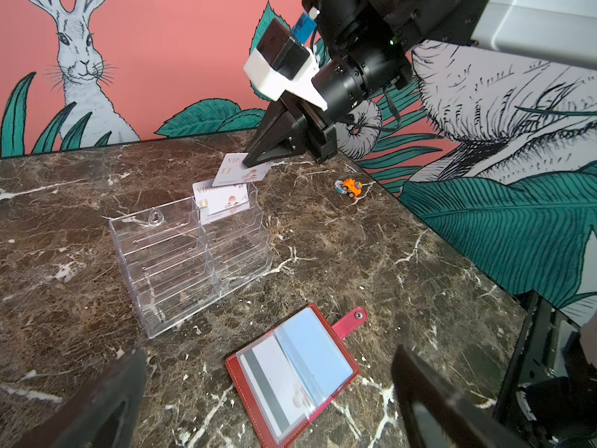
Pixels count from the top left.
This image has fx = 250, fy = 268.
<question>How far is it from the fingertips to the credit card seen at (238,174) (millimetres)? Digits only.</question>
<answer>253</answer>
